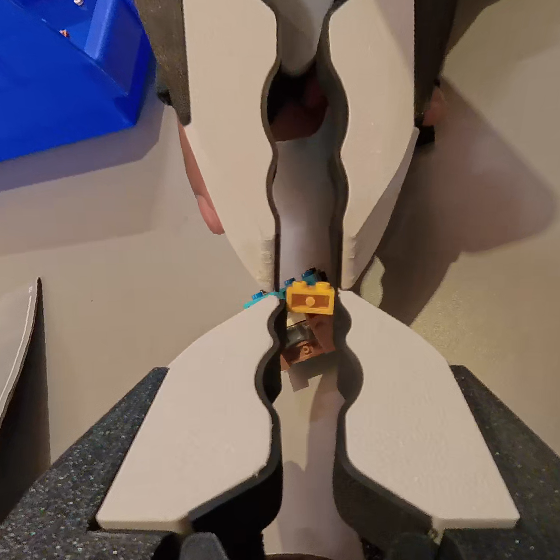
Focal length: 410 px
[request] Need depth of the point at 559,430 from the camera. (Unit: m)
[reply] The point at 559,430 sits about 0.137 meters away.
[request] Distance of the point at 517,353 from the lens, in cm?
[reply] Roughly 15.4 centimeters.
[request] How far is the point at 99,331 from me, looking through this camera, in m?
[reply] 0.243 meters or so.
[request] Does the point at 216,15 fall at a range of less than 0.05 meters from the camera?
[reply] no
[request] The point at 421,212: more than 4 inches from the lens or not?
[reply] yes
